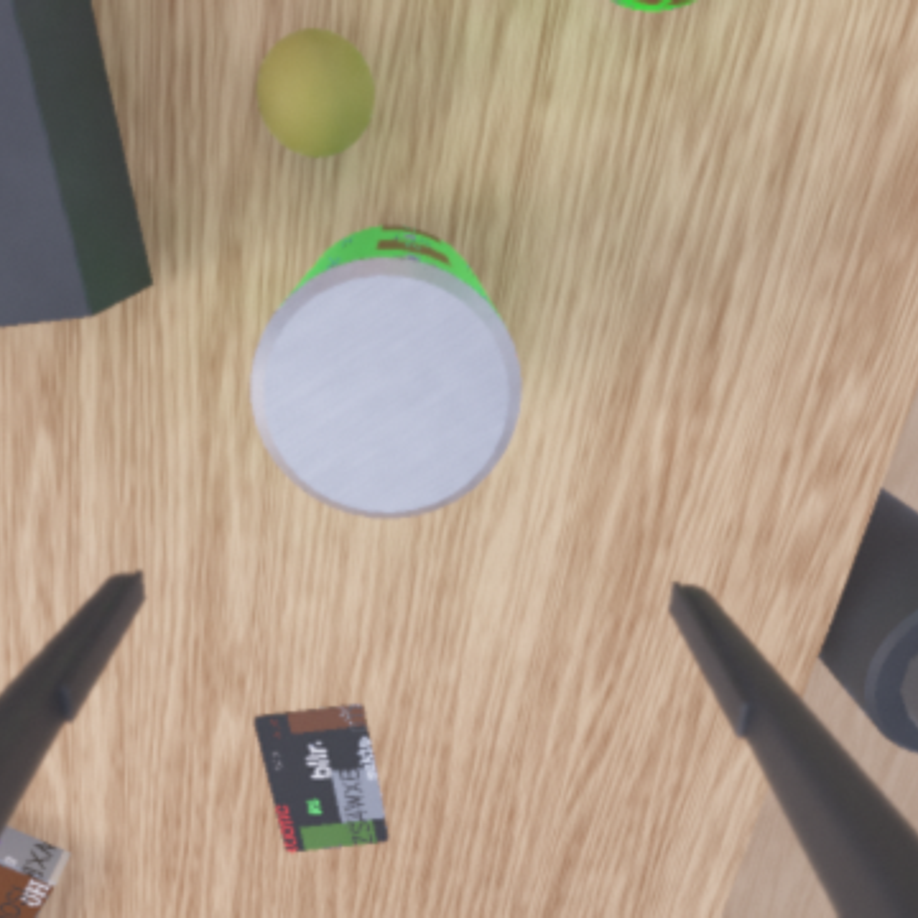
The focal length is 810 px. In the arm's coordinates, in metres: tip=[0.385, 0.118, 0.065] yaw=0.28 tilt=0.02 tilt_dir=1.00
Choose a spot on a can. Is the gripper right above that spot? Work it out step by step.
Can: pixel (386, 378)
Going straight down, the gripper lands at: (404, 359)
Offset right in the image ≈ -0.006 m
Offset up in the image ≈ -0.006 m
Image right, in the arm's axes = (cos(yaw), sin(yaw)) = (cos(0.28), sin(0.28)) = (0.961, 0.276)
Image up, in the arm's axes = (-sin(yaw), cos(yaw)) = (-0.276, 0.961)
Move = offset right × image right + offset up × image up = -0.006 × (0.961, 0.276) + (-0.006) × (-0.276, 0.961) = (-0.004, -0.007) m
Target = tip + move = (0.385, 0.118) + (-0.004, -0.007) = (0.381, 0.111) m
Length of the move = √((-0.004)² + (-0.007)²) = 0.008 m
Lined up (within 0.02 m)? 0.008 < 0.02, so yes
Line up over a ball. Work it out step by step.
Ball: pixel (314, 93)
Going straight down, the gripper lands at: (404, 359)
Offset right in the image ≈ -0.030 m
Offset up in the image ≈ 0.068 m
Image right, in the arm's axes = (cos(yaw), sin(yaw)) = (cos(0.28), sin(0.28)) = (0.961, 0.276)
Image up, in the arm's axes = (-sin(yaw), cos(yaw)) = (-0.276, 0.961)
Move = offset right × image right + offset up × image up = -0.030 × (0.961, 0.276) + 0.068 × (-0.276, 0.961) = (-0.048, 0.057) m
Target = tip + move = (0.385, 0.118) + (-0.048, 0.057) = (0.337, 0.175) m
Length of the move = √((-0.048)² + 0.057²) = 0.075 m
Lined up to begin with (within 0.02 m)? 0.075 ≥ 0.02, so no
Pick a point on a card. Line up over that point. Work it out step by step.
Card: pixel (322, 776)
Going straight down, the gripper lands at: (404, 359)
Offset right in the image ≈ -0.036 m
Offset up in the image ≈ -0.237 m
Image right, in the arm's axes = (cos(yaw), sin(yaw)) = (cos(0.28), sin(0.28)) = (0.961, 0.276)
Image up, in the arm's axes = (-sin(yaw), cos(yaw)) = (-0.276, 0.961)
Move = offset right × image right + offset up × image up = -0.036 × (0.961, 0.276) + (-0.237) × (-0.276, 0.961) = (0.031, -0.238) m
Target = tip + move = (0.385, 0.118) + (0.031, -0.238) = (0.416, -0.120) m
Length of the move = √(0.031² + (-0.238)²) = 0.240 m
Lined up to begin with (within 0.02 m)? 0.240 ≥ 0.02, so no
